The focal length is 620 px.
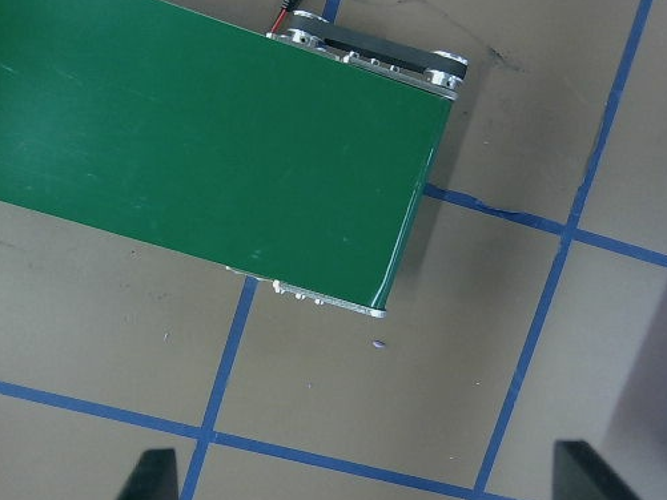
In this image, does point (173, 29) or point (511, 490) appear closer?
point (173, 29)

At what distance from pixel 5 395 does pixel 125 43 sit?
28.6cm

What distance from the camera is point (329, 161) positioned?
0.40 metres

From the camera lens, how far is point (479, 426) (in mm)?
529

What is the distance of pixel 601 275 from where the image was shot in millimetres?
521

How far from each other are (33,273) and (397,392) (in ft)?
0.98

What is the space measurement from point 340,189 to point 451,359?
19.4 cm

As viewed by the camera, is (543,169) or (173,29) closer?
(173,29)

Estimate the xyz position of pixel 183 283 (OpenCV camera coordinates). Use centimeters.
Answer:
(-11.6, 2.6, 47.3)

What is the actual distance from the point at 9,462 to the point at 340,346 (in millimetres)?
273

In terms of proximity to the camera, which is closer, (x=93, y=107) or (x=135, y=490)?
(x=135, y=490)

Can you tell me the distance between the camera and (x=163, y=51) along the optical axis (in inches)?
14.85

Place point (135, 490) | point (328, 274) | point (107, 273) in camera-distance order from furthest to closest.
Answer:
point (107, 273) → point (328, 274) → point (135, 490)

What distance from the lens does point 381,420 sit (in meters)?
0.52

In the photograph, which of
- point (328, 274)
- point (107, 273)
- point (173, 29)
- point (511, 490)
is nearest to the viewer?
point (173, 29)

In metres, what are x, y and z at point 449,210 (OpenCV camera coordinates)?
(0.092, -0.031, 0.492)

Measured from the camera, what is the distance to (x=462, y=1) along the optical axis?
0.47 meters

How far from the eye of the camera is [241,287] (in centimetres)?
48.0

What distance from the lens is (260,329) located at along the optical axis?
0.49m

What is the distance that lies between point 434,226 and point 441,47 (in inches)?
5.47

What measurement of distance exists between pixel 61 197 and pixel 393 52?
0.763 ft

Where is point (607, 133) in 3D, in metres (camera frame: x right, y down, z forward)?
(0.221, -0.094, 0.499)

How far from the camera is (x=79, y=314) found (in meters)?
0.47
